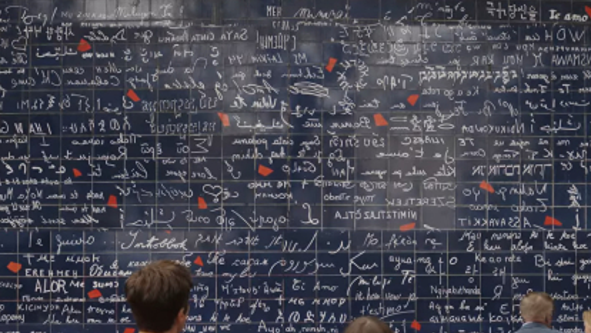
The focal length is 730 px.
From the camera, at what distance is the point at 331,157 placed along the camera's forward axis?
688 cm

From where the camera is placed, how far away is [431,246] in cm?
687

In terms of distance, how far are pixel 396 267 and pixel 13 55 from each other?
4.12 meters

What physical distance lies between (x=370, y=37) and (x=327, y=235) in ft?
6.28

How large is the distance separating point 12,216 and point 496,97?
4691 mm

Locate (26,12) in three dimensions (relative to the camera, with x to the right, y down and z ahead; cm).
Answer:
(-255, -146, 693)

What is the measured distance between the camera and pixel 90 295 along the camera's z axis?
6.63 m

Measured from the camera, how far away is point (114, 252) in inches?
263

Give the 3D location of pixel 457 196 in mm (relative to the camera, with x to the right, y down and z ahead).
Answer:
(1520, 287, 6933)

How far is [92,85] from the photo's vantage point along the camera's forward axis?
6865mm

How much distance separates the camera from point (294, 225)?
22.3 ft

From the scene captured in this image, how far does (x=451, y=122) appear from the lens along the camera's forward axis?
7.02 m

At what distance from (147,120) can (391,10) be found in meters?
2.54

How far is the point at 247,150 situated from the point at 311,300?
1.52 m

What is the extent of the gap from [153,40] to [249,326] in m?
2.83

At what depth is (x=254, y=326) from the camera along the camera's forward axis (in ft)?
21.9

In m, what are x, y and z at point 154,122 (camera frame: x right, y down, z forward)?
(-1.32, -0.41, 6.84)

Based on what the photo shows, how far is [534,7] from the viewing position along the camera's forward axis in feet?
23.7
